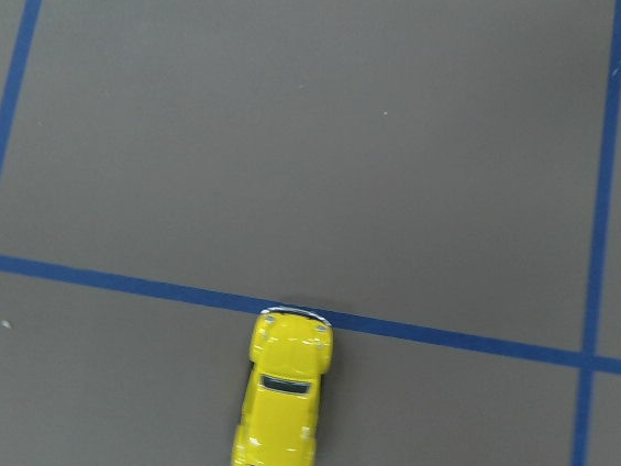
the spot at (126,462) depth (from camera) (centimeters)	31.9
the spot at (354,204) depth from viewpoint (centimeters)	33.6
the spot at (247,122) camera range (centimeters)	33.7
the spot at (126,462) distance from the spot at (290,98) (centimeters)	25.3
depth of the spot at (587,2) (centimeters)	35.3
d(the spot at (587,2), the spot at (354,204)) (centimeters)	22.1
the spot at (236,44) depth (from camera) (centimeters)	34.0
